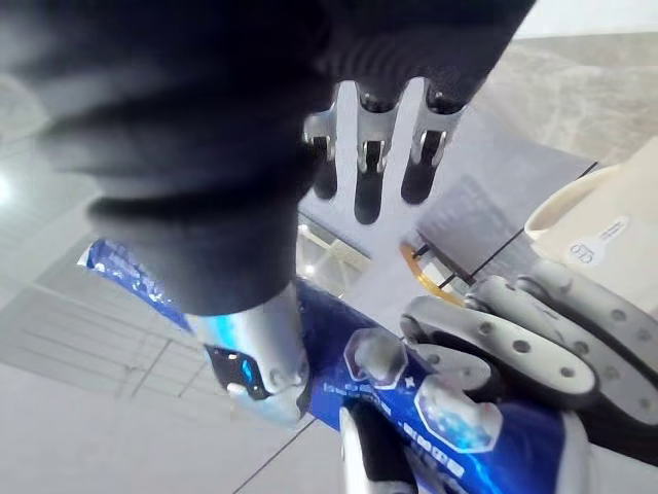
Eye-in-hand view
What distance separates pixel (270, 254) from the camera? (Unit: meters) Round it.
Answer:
0.07
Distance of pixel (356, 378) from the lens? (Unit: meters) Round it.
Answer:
0.12
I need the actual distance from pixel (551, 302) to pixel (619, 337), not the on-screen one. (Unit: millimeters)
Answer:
27
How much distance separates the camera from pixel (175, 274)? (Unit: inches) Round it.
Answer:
3
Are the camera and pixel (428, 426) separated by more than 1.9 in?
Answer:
yes
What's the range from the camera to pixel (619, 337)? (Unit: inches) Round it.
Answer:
5
